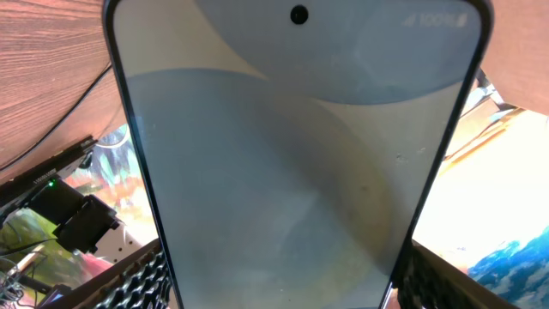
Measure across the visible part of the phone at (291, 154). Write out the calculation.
True span ≈ 7.5 cm
Opposite edges: (138, 154), (443, 154)
Span in pixels = 443 − 138 = 305 px
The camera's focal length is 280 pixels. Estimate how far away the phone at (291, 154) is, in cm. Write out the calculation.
Depth = focal length × true span ÷ span in pixels = 280 × 7.5 ÷ 305 = 6.9 cm
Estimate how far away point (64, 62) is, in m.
0.308
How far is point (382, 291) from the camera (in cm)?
9.1
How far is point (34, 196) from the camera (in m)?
0.452
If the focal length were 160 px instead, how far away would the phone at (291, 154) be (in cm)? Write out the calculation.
Depth = focal length × true span ÷ span in pixels = 160 × 7.5 ÷ 305 = 3.9 cm
